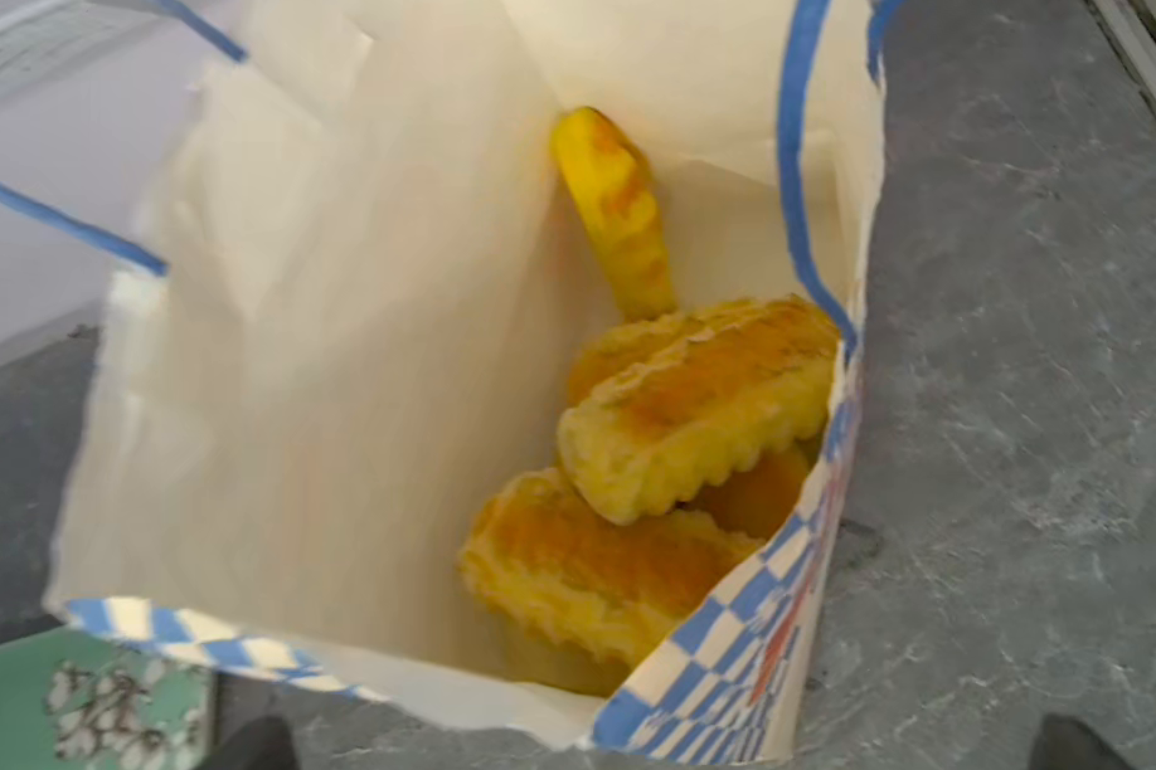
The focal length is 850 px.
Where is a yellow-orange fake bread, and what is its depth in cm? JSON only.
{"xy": [724, 398], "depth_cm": 36.0}
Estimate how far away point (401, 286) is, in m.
0.361
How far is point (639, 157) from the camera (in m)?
0.461
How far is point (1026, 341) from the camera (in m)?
0.439
